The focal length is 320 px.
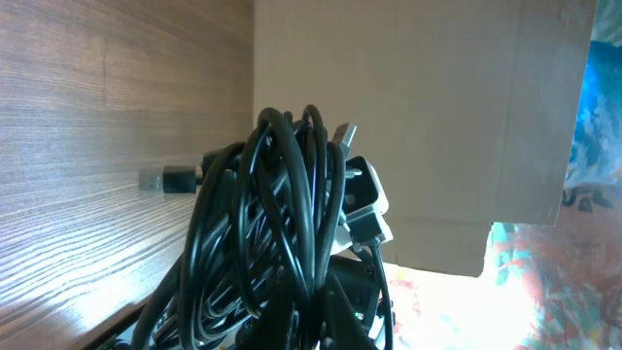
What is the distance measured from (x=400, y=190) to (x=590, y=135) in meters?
1.819

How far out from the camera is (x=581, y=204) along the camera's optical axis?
1.953 meters

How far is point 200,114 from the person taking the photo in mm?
674

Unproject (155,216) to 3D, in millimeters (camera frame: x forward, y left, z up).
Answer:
(575, 285, -74)

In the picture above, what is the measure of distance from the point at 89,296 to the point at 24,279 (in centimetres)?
10.0

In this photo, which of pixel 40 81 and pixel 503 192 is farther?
pixel 503 192

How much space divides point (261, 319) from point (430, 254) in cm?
85.0

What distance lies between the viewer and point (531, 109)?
720 mm

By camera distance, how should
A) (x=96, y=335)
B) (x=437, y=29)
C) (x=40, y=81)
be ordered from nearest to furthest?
(x=40, y=81), (x=96, y=335), (x=437, y=29)

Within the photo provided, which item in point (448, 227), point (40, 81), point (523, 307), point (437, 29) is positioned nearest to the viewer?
point (40, 81)

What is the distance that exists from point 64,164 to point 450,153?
30.09 inches

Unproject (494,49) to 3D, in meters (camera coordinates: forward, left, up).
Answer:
(0.720, -0.421, 0.292)

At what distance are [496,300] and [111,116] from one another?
2.539 meters

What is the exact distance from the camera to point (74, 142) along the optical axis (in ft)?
1.363

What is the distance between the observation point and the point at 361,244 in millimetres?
226

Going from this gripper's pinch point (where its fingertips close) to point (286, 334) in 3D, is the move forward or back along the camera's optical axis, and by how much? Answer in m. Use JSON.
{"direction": "back", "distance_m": 0.036}

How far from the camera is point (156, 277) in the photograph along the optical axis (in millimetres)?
590

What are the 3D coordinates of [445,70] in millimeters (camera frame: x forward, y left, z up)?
(753, -322, 253)

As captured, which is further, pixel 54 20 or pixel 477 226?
pixel 477 226

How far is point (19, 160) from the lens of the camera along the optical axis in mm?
358

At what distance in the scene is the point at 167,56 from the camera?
56.5 cm

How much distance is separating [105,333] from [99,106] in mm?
352

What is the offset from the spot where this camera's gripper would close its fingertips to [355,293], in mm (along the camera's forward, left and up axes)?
(172, -38, -66)

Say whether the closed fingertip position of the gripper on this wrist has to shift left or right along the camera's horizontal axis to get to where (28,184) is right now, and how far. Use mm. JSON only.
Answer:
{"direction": "left", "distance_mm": 334}

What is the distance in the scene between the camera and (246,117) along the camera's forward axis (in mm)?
872

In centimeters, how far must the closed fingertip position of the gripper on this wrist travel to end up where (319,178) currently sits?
3.3
